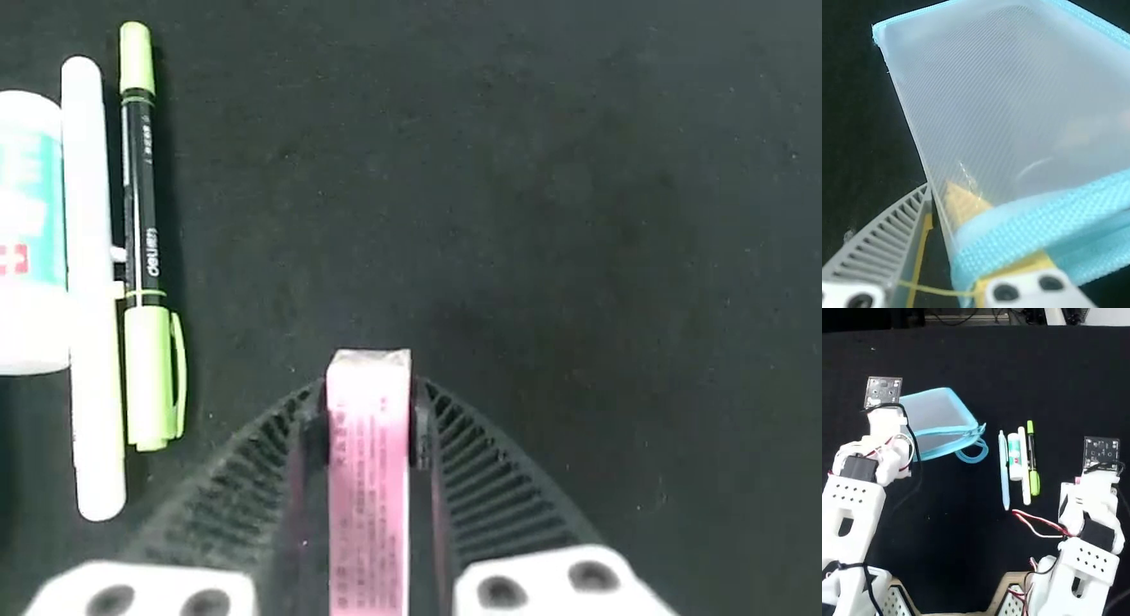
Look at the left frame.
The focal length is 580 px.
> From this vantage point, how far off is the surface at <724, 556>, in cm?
Maybe 19.8 cm.
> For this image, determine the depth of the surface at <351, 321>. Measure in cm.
The surface at <351, 321> sits about 19.3 cm away.
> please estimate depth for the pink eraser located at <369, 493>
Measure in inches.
Somewhere near 4.9 in.
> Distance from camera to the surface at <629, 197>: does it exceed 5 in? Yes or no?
Yes
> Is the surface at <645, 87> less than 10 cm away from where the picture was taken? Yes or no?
No
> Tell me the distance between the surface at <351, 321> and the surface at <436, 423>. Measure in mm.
Looks like 83 mm.
